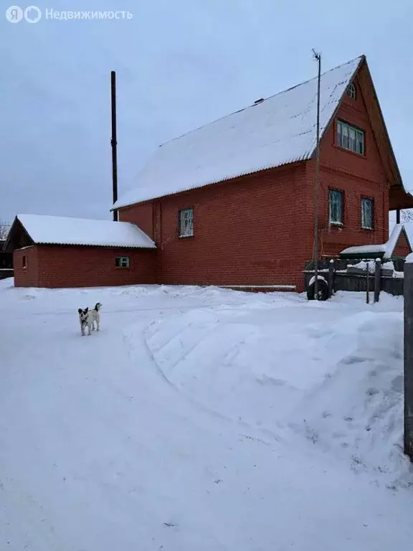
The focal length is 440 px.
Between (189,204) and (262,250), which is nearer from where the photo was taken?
(262,250)

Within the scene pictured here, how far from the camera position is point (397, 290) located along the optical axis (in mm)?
10500

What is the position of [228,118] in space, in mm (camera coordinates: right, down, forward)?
(1116, -8031, 22250)

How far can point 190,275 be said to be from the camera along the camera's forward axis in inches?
764

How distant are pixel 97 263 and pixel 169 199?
452 centimetres

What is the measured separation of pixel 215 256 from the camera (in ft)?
59.5

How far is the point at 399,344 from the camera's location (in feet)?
16.8

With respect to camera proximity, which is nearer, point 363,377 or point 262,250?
point 363,377

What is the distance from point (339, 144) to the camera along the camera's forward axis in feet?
53.9

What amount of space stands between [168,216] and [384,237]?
9756 millimetres

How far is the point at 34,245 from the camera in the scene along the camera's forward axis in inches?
768

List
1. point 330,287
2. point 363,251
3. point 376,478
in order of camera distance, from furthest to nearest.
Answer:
point 363,251, point 330,287, point 376,478

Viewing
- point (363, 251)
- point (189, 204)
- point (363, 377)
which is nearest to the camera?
point (363, 377)

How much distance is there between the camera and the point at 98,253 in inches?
797

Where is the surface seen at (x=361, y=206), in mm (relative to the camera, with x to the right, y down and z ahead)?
(6201, -2777, 17500)

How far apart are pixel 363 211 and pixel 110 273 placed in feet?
37.9

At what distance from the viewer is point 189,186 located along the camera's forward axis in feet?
61.4

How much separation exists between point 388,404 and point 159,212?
18.0 m

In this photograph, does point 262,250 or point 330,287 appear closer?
point 330,287

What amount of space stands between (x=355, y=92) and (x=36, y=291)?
1490 centimetres

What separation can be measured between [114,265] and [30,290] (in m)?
4.01

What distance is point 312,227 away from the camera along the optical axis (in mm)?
14961

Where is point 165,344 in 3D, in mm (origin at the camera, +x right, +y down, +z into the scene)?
(-673, 1129, 7113)
